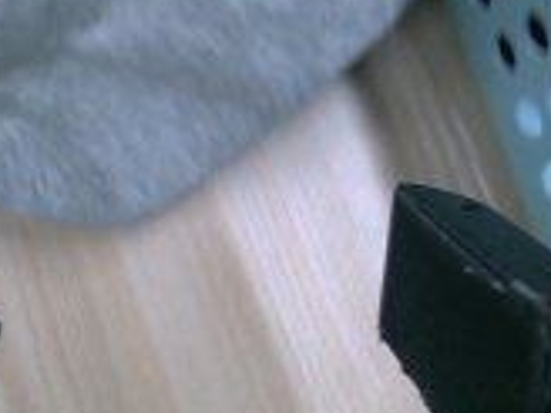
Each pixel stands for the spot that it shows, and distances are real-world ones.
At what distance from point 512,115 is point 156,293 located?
0.093 m

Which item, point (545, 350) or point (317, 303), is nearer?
point (545, 350)

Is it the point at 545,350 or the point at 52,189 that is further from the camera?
the point at 52,189

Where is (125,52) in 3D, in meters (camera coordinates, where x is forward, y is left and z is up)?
(0.184, 0.038, 0.040)

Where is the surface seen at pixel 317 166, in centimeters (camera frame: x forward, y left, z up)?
(18.9, -1.0, 1.0)

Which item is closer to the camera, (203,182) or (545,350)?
(545,350)

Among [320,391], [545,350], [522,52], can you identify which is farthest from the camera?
[320,391]

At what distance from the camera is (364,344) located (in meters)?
0.189

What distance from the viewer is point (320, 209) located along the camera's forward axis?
0.620 feet

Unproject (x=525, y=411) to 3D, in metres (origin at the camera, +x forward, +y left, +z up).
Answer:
(0.078, -0.024, -0.020)

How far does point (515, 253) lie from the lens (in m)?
0.087

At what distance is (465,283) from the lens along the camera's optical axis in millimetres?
87

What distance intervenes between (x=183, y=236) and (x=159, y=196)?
12 millimetres

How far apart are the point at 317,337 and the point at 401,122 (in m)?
0.058

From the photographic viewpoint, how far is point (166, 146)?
0.602 ft

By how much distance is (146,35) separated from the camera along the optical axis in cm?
18.5

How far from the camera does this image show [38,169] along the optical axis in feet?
0.586

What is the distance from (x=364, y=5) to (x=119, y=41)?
0.062 metres

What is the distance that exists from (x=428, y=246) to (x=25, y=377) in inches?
4.78

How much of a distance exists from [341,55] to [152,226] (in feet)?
0.207

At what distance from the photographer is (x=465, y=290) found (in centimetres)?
8.7

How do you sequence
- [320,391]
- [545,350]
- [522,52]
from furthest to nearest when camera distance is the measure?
[320,391]
[522,52]
[545,350]

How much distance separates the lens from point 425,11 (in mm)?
195
